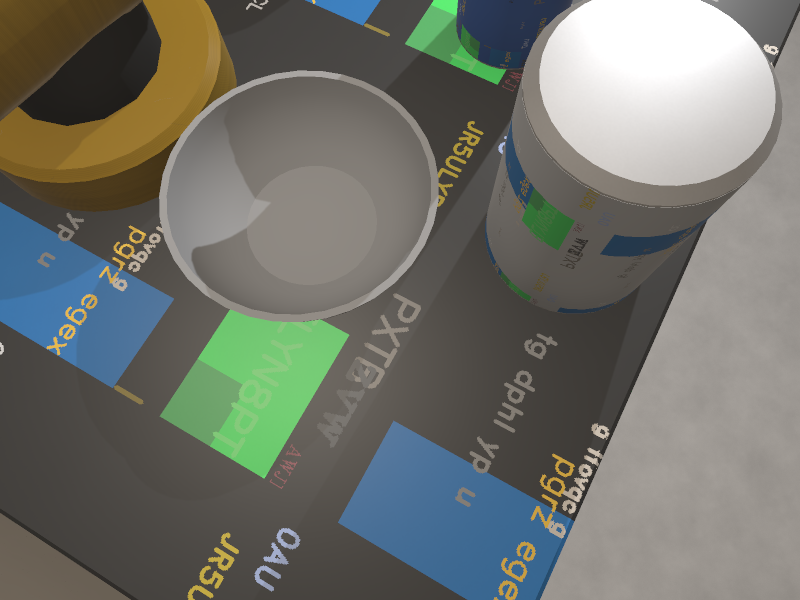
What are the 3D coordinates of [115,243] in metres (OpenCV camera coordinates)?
(-0.130, -0.026, 0.286)

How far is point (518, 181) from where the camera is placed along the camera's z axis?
0.672ft

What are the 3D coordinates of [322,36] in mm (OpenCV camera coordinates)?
(-40, -134, 319)

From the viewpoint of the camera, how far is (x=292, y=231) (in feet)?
0.923

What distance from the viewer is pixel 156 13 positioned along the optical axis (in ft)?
0.926

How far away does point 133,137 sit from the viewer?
0.262m

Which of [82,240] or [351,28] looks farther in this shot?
[351,28]

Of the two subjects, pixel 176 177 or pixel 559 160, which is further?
pixel 176 177

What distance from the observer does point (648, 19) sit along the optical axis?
184mm

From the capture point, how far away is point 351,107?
275mm

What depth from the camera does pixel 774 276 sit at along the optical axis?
1.001 m

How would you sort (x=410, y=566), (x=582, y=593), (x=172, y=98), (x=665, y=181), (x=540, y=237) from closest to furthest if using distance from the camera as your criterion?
(x=665, y=181)
(x=540, y=237)
(x=410, y=566)
(x=172, y=98)
(x=582, y=593)

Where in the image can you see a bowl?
(299,196)

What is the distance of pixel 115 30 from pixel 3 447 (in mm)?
174

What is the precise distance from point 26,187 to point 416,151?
173 mm

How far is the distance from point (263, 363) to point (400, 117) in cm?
11.9

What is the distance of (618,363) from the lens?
264 millimetres

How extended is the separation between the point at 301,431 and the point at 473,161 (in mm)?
146
